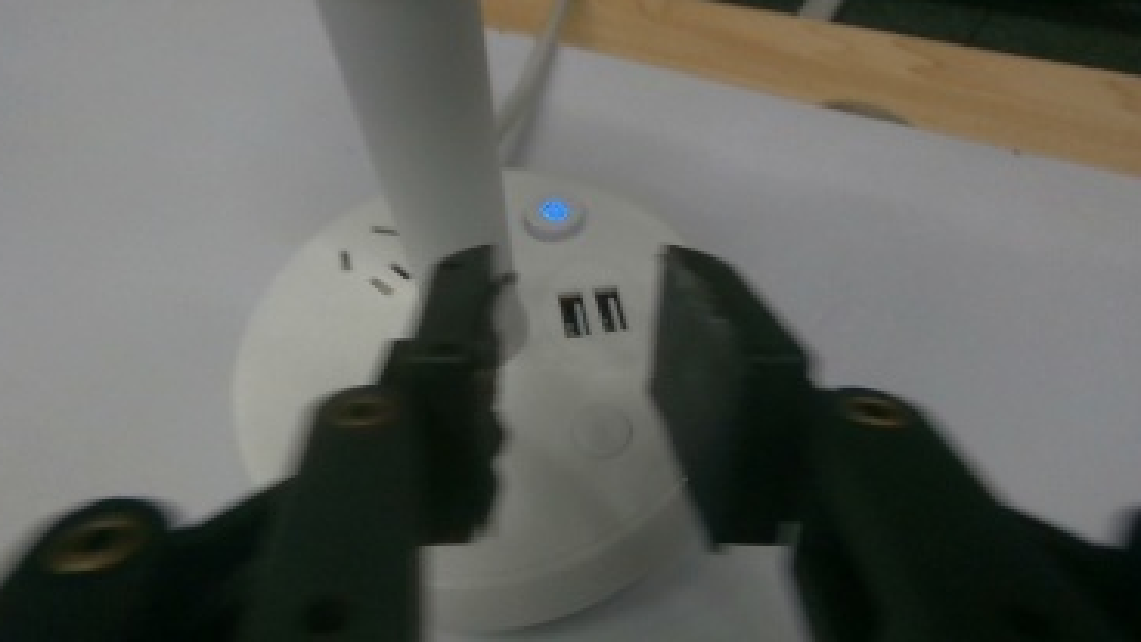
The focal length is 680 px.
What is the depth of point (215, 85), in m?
0.291
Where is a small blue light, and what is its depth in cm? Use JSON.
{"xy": [553, 209], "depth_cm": 17.5}
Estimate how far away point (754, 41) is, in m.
0.309
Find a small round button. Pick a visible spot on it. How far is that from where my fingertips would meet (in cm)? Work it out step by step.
Where the fingertips would meet: pixel (563, 308), depth ≈ 11.2 cm
Small round button: pixel (599, 429), depth ≈ 13.6 cm
Ahead = object depth - fingertip depth = 13.6 - 11.2 = 2.4 cm
Right of the fingertips ≈ 0.9 cm
Down from the fingertips ≈ 2.6 cm
Total distance = sqrt(ahead^2 + right^2 + down^2) = sqrt(2.4^2 + 0.9^2 + 2.6^2) = 3.7 cm
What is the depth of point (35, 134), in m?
0.277
